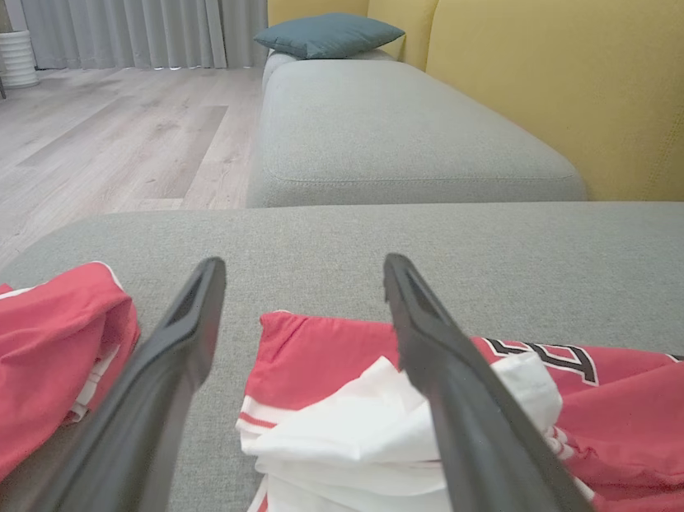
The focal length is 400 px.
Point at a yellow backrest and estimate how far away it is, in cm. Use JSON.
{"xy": [644, 52], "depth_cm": 58.3}
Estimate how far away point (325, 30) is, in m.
1.615
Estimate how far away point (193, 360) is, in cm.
7.8
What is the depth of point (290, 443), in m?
0.185
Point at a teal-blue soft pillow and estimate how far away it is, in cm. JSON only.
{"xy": [333, 35], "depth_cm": 157.9}
